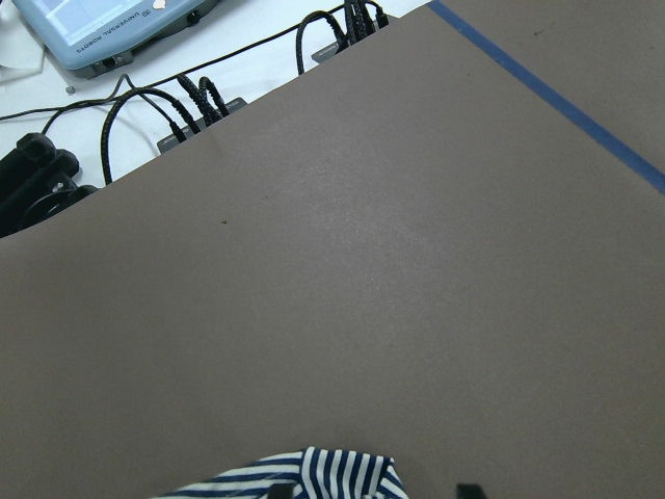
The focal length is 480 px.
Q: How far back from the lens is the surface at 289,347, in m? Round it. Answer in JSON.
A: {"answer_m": 0.25}
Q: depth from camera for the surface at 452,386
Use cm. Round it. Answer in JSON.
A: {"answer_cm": 23}
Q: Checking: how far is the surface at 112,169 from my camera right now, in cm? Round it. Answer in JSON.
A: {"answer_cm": 47}
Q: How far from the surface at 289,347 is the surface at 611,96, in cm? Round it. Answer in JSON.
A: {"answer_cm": 25}
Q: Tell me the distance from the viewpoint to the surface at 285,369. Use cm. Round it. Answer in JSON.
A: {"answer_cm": 25}
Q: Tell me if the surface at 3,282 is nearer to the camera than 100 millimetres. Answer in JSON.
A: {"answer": false}
